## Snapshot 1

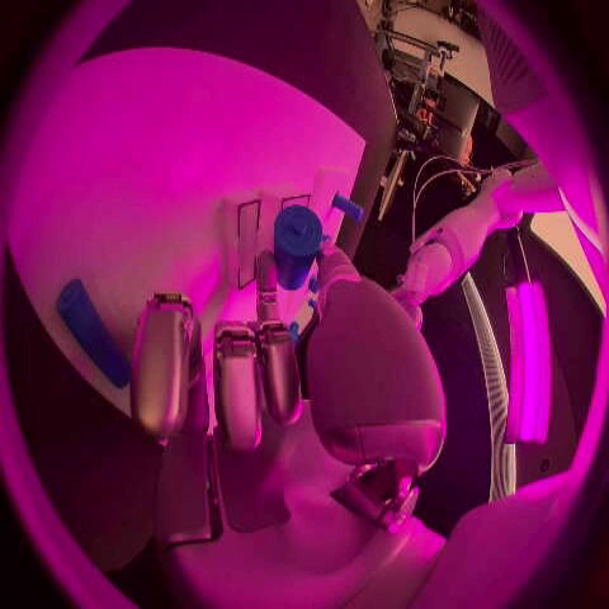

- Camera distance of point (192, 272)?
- about 97 mm
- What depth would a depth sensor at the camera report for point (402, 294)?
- about 338 mm
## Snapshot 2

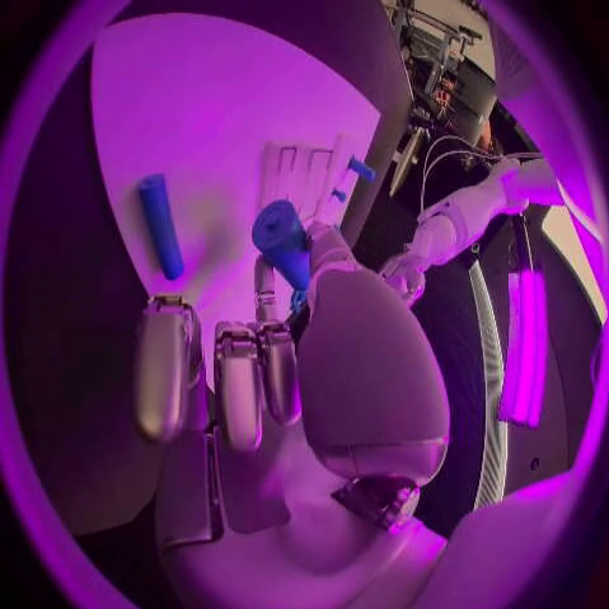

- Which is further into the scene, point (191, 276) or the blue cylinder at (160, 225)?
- point (191, 276)
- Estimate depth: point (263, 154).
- about 114 mm
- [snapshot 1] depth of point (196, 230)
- about 87 mm
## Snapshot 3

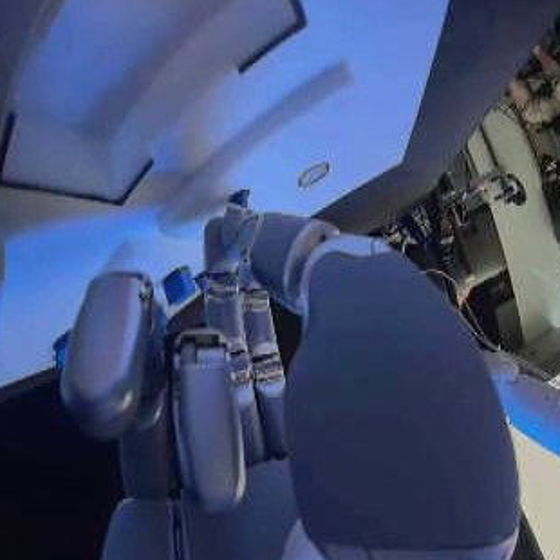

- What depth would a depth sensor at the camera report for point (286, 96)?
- about 90 mm
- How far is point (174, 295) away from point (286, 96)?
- about 138 mm
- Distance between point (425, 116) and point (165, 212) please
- about 193 mm
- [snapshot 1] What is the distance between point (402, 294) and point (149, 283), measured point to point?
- about 408 mm
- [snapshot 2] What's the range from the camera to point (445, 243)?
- about 298 mm
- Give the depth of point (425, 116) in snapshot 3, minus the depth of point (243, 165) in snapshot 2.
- 52 mm
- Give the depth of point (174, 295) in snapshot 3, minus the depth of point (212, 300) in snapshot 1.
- 52 mm
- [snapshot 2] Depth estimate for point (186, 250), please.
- about 104 mm
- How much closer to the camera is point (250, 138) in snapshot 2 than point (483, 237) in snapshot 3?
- 1034 mm
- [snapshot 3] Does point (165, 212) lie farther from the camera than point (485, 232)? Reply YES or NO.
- NO
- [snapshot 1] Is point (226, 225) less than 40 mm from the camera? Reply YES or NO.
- NO
